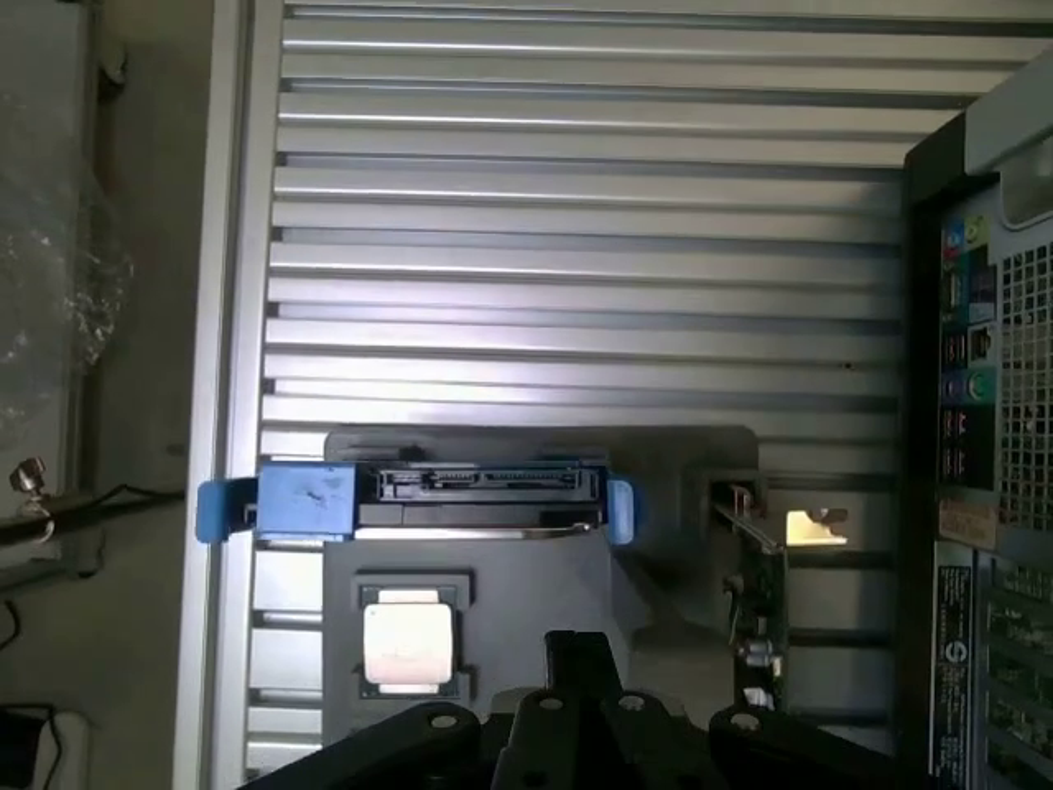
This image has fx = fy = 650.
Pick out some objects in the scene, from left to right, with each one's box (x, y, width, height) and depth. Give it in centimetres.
clear plastic bag: [0, 94, 133, 354], 106.5 cm
computer tower: [895, 53, 158, 735], 29.6 cm

